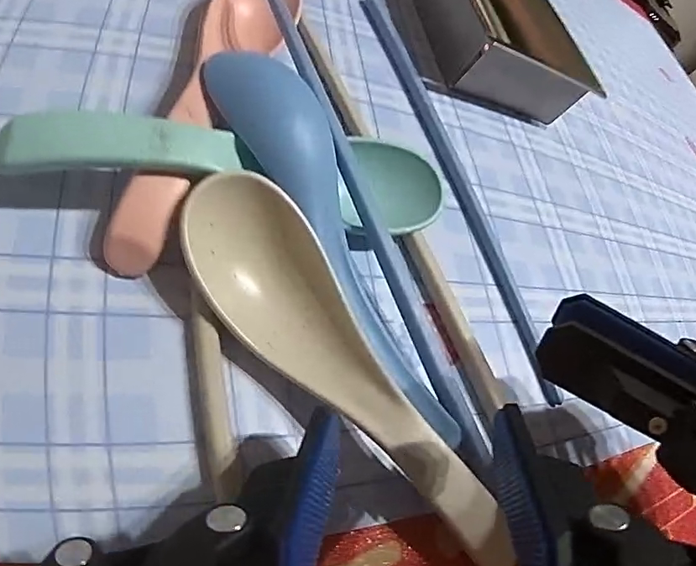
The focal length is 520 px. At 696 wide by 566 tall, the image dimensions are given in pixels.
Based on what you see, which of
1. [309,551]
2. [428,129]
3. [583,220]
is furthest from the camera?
[583,220]

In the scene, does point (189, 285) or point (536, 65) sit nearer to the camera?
point (189, 285)

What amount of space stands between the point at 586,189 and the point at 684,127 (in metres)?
0.32

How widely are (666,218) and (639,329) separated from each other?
23.8 cm

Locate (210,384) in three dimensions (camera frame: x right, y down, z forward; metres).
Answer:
(-0.037, 0.026, 0.131)

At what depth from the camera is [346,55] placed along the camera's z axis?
226 millimetres

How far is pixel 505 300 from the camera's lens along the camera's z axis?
7.91 inches

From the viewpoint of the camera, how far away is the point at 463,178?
0.722ft

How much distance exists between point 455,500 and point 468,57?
206 mm

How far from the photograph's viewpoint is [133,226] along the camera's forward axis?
130 millimetres

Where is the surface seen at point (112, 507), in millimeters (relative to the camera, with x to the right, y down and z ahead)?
(-59, 53, 108)

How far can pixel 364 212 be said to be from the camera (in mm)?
165

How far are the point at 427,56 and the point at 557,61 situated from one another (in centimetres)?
9.4

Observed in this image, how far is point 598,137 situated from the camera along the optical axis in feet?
1.05

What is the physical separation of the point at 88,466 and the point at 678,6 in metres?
2.19

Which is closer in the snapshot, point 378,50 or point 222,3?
point 222,3

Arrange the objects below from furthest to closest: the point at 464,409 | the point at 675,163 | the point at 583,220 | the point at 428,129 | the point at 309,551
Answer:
1. the point at 675,163
2. the point at 583,220
3. the point at 428,129
4. the point at 464,409
5. the point at 309,551

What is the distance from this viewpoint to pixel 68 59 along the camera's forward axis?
0.15 metres

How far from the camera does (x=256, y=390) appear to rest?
0.457ft

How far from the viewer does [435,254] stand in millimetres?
194

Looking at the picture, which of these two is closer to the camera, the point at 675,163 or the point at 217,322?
the point at 217,322

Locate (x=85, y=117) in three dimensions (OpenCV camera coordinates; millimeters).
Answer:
(-73, -45, 123)

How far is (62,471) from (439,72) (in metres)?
0.25
